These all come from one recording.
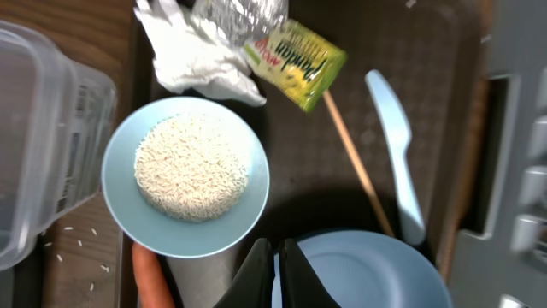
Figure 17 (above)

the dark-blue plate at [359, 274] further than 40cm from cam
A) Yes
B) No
B)
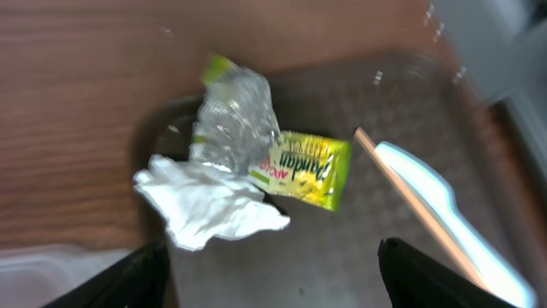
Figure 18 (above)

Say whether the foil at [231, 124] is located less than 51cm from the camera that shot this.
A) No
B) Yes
B)
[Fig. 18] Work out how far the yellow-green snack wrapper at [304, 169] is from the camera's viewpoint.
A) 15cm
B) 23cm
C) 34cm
B)
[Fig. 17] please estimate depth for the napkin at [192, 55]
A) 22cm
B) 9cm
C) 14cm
A)
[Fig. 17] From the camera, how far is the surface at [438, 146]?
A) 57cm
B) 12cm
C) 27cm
C)
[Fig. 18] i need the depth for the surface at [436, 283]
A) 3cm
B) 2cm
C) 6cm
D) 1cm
C)
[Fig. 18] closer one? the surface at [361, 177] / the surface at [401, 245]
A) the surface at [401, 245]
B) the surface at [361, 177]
A)
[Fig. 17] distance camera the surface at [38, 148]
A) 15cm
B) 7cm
A)
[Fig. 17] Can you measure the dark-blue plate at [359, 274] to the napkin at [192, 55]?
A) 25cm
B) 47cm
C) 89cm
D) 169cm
A)
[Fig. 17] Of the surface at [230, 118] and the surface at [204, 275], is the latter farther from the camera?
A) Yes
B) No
A)
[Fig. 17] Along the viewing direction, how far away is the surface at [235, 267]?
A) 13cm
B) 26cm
B)
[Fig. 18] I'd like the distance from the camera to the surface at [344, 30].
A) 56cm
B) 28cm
B)
